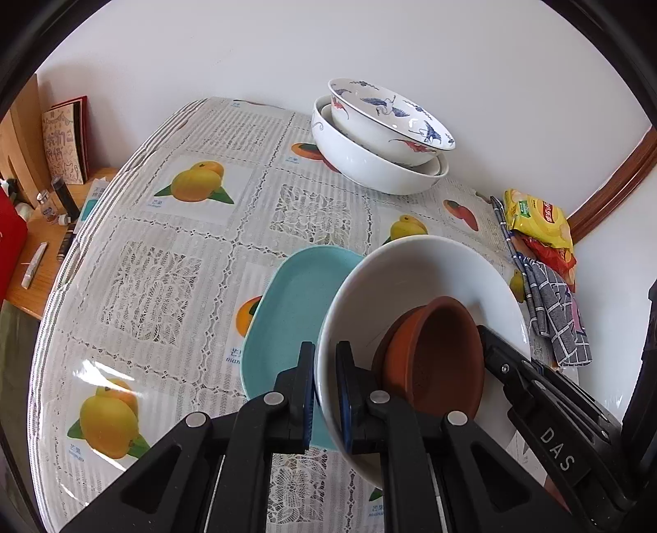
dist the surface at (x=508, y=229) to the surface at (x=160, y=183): 58.0 cm
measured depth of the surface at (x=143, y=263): 17.4 cm
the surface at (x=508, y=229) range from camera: 40.4 cm
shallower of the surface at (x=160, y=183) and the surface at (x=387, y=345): the surface at (x=387, y=345)
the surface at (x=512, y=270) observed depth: 34.4 cm
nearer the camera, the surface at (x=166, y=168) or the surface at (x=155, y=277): the surface at (x=155, y=277)
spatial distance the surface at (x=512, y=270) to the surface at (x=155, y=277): 48.9 cm
